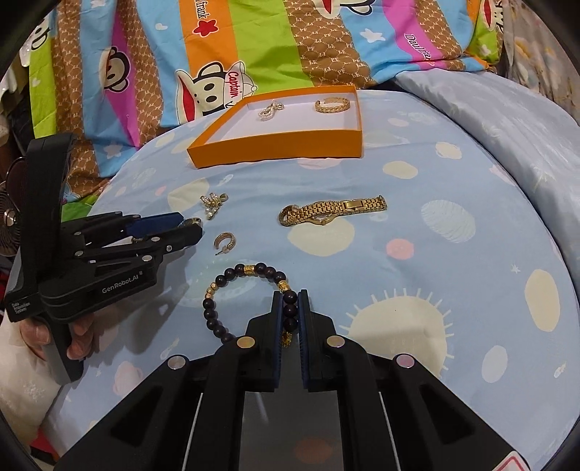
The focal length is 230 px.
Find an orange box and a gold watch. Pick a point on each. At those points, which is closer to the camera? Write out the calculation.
Orange box: at (276, 146), depth ≈ 22.0 cm
Gold watch: at (326, 212), depth ≈ 17.0 cm
Comparison: 17.0 < 22.0
Closer: gold watch
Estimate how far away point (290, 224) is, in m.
0.172
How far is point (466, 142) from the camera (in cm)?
20.4
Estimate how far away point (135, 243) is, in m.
0.128
